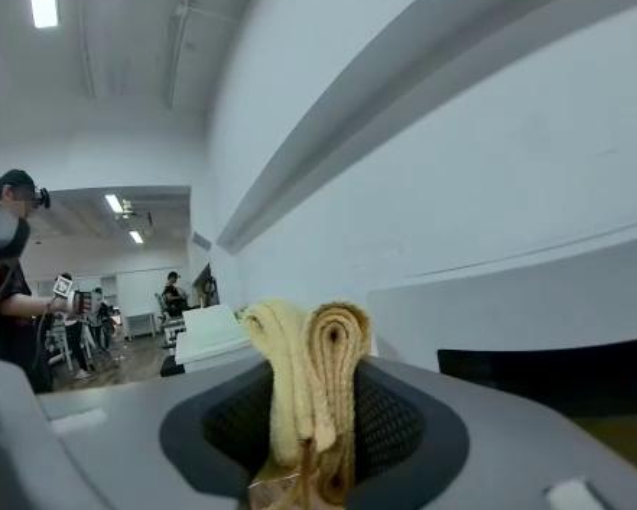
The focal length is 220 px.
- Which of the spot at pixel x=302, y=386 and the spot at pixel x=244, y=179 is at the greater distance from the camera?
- the spot at pixel x=244, y=179
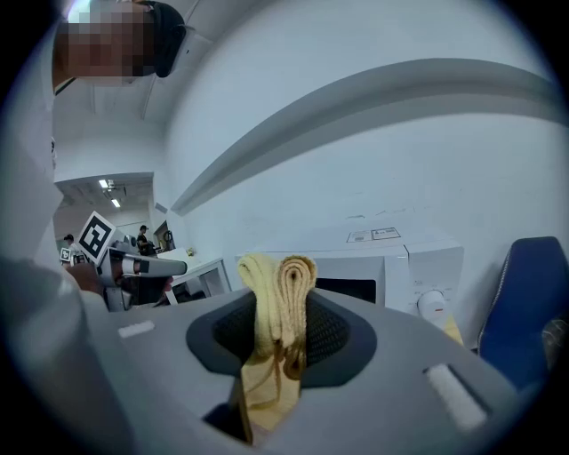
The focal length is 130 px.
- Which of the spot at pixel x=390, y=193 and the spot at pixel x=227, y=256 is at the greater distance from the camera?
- the spot at pixel x=227, y=256
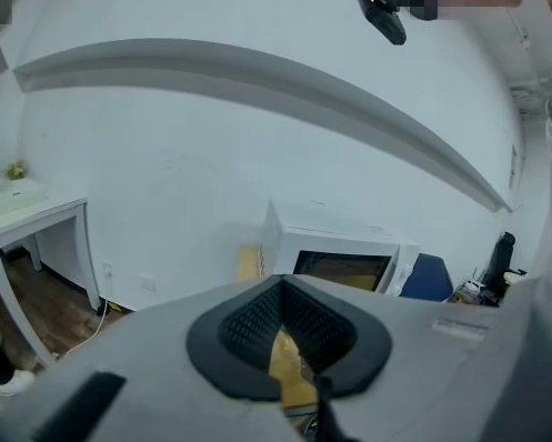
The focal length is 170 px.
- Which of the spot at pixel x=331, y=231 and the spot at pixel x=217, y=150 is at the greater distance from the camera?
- the spot at pixel x=217, y=150
